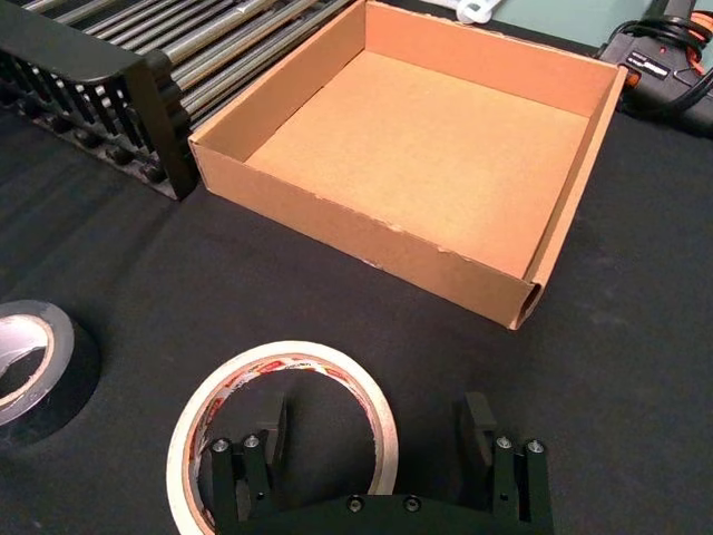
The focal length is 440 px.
Find the brown box. Give the pixel, then the depth in mm. -> x=357, y=229, 219 mm
Locate any silver tape and estimate the distance from the camera (mm). -> x=21, y=336, 198 mm
Guess how far the spot at x=214, y=362 is from the lens. -> Looks like 206 mm.
How far is the spot at x=595, y=366 located from the spot at x=220, y=25? -> Estimated: 262 mm.
